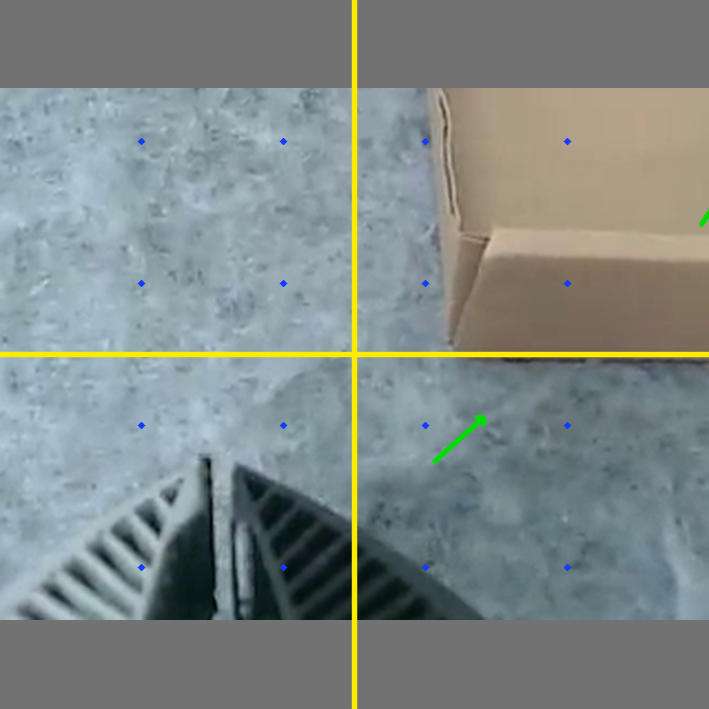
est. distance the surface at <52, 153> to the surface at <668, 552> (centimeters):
15.9
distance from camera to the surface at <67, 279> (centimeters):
21.5
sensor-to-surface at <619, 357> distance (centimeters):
21.2
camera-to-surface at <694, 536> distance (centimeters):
20.0
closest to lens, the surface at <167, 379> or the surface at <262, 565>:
surface at <262, 565>
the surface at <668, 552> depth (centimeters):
19.9
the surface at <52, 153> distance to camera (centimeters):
22.9
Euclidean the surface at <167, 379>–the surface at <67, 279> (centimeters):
3.3
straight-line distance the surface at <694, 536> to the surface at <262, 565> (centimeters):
11.8
